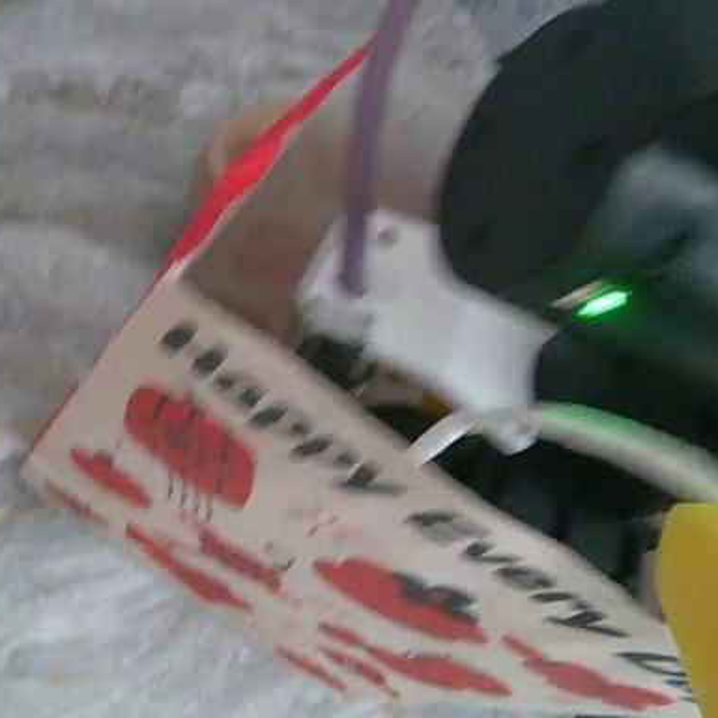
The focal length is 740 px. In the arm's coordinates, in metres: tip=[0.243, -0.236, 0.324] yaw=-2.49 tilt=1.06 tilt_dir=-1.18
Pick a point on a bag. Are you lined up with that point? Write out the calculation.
Bag: pixel (212, 455)
Spot straight below the gripper: (7, 674)
Error right in the image ≈ 0.028 m
Error up in the image ≈ 0.050 m
Image right, in the arm's axes = (cos(yaw), sin(yaw)) = (cos(-2.49), sin(-2.49)) = (-0.795, -0.606)
Image up, in the arm's axes = (-sin(yaw), cos(yaw)) = (0.606, -0.795)
Move = error right × image right + error up × image up = 0.028 × (-0.795, -0.606) + 0.050 × (0.606, -0.795) = (0.008, -0.057) m
Goal = tip + move = (0.243, -0.236) + (0.008, -0.057) = (0.251, -0.293) m
Distance to move = √(0.008² + (-0.057)²) = 0.058 m
Lined up (within 0.02 m)? 0.058 ≥ 0.02, so no
